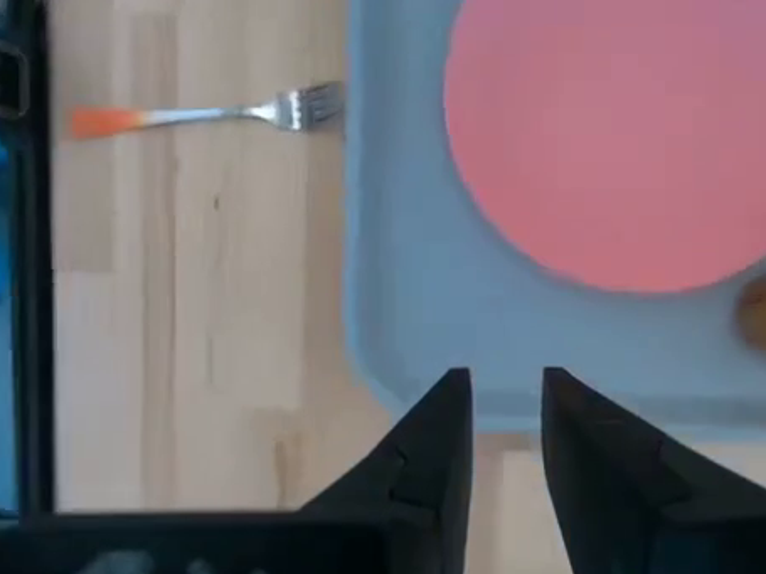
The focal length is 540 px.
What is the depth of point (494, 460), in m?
0.377
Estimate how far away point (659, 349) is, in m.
0.359
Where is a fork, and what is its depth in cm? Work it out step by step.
Position in the image: (302, 108)
Edge pixels: (69, 131), (342, 104)
Apparent span = √((342 − 69)² + (131 − 104)²) = 274 px
Real span ≈ 19.7 cm
Distance from the camera = focal length × real span / apparent span = 540 × 19.7 / 274 = 38.8 cm
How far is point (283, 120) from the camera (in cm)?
36.3
